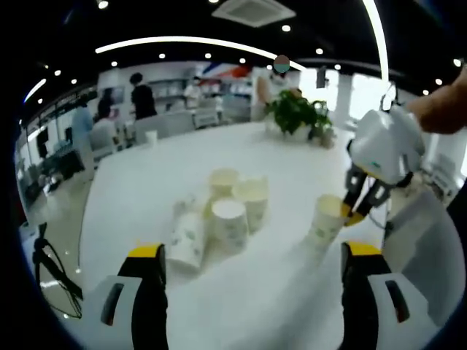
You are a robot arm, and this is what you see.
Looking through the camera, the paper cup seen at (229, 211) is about 243 mm away.
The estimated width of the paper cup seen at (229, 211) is 56 mm.
